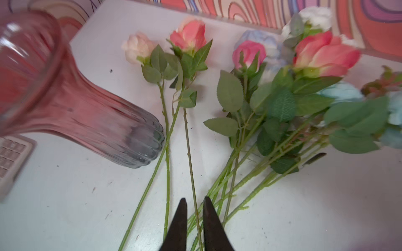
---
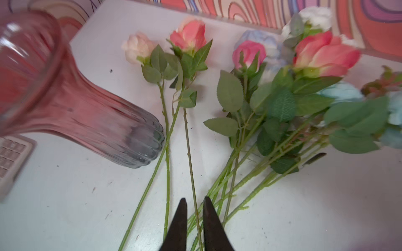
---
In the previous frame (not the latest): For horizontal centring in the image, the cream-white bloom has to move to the right.
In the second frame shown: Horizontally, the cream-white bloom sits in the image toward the left.
